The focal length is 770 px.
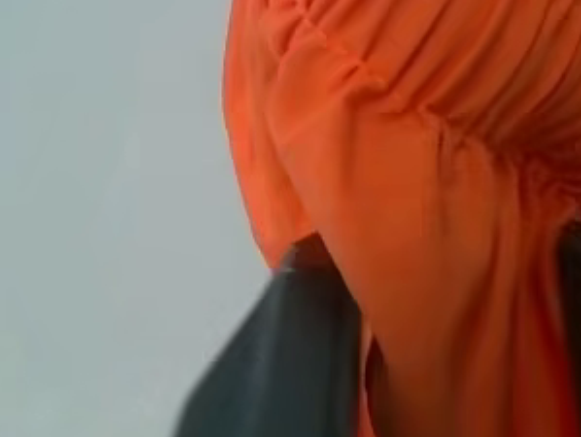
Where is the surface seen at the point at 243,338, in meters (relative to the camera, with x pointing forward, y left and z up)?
(0.075, 0.004, -0.012)

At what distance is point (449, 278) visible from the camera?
0.08m

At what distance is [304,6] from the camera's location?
0.276ft

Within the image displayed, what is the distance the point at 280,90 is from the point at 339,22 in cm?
1.0

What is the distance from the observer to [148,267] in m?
0.34

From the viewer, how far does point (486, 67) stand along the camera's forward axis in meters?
0.08

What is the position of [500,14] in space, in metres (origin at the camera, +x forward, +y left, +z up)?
(0.075, -0.021, 0.021)

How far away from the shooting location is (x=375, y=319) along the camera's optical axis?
7.5cm

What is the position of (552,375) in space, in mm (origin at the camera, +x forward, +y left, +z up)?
(88, -31, -19)

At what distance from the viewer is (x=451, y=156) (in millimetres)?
81

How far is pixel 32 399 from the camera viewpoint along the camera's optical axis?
1.125ft

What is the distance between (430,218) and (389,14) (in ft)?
0.07

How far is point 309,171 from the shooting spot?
0.08 metres

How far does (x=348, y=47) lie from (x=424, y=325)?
3.0cm

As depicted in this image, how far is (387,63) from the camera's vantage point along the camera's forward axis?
0.258 feet

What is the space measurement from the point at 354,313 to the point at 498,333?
0.02 meters
